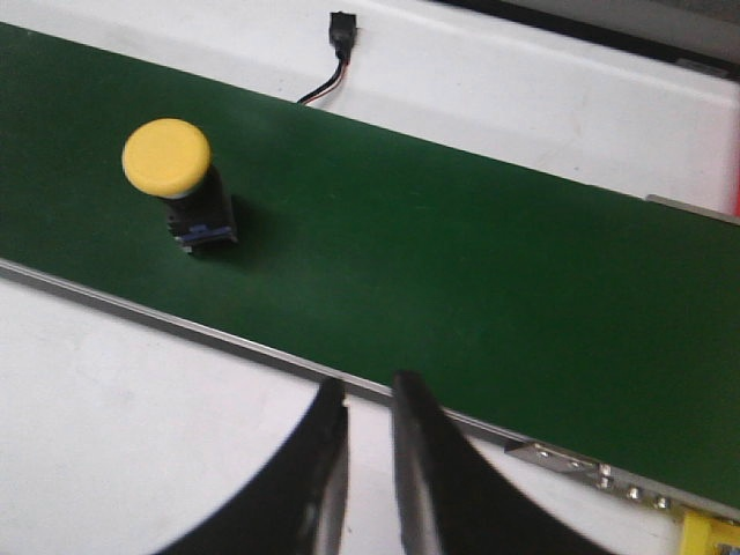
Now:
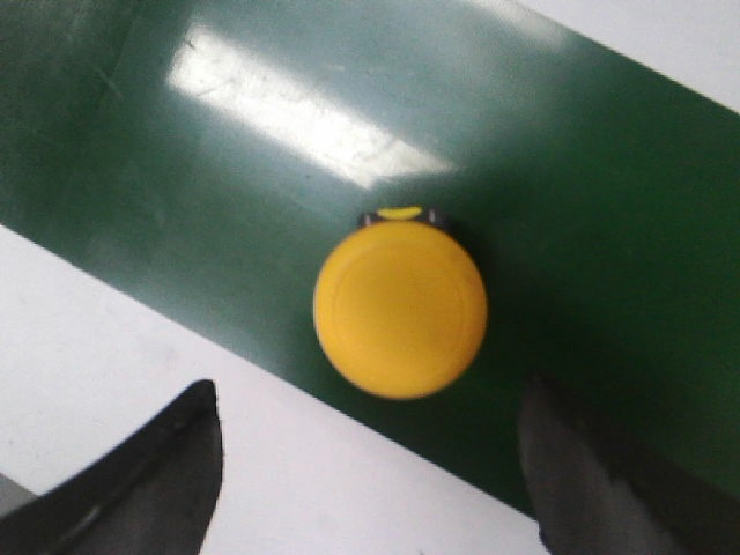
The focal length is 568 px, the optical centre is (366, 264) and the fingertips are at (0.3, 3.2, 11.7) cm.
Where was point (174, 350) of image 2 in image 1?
[130, 393]
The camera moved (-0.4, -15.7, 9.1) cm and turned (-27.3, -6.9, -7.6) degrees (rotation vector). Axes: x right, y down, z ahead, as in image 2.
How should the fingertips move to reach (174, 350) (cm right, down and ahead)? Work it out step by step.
Same point in image 1: (130, 393)
Lens distortion: small
Corrected for the turn = (130, 393) rotated by (27.3, 6.9, 7.6) degrees = (208, 90)
Parallax in y = 90 - 350 = -260 px
Pixels from centre = 90 - 264 = -174 px
Depth = (focal length * move down - pixels from centre * move ahead) / parallax = (568 * (-15.7) - (-174) * 9.1) / (-260) = (-8917.6 - (-1583.4)) / (-260) = -7334.2 / (-260) = 28.2 cm
Right of the camera = (x - centre x) * depth / focal length = (174 - 366) * 28.2 / 568 = -9.5 cm
Down from the camera = (y - centre y) * depth / focal length = (350 - 264) * 28.2 / 568 = 4.3 cm
Offset = (right, down, depth) - fingertips = (-9.5, 4.3, 28.2) - (0.3, 3.2, 11.7) = (-9.8, 1.1, 16.5) cm
Between the fingers? no
